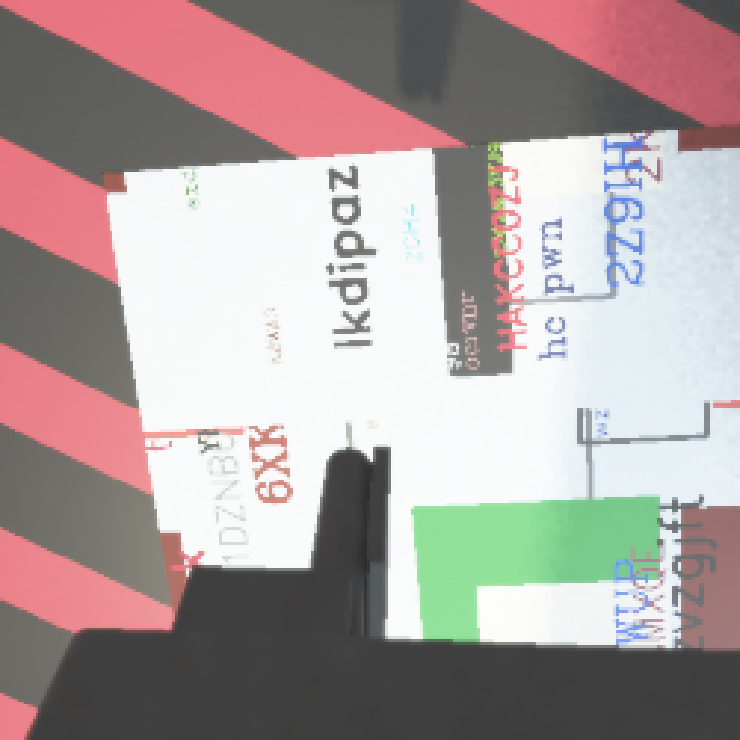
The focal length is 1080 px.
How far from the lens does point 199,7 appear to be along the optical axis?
0.21 m

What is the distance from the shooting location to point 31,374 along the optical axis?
239 mm

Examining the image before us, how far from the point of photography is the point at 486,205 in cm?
21.8

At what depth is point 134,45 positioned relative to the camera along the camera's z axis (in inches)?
8.29

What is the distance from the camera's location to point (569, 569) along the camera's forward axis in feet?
0.81

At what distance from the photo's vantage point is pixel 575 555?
0.25 metres

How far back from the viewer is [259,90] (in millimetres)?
212

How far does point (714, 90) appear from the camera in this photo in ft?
0.68
